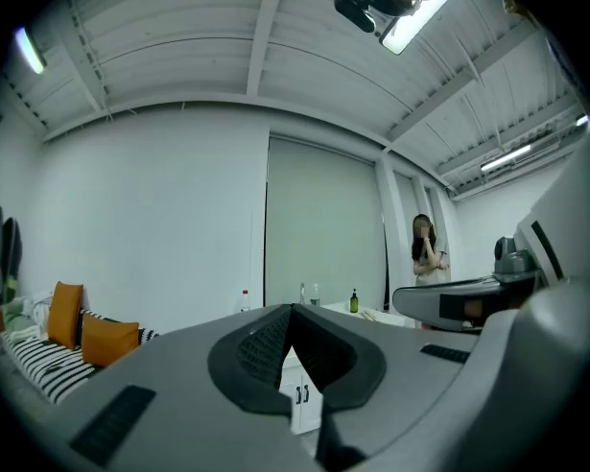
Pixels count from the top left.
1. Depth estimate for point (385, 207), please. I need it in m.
1.98 metres.
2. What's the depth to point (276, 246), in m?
1.33 metres.
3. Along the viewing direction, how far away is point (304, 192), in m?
1.56 metres.
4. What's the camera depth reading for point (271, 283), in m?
1.24 metres.
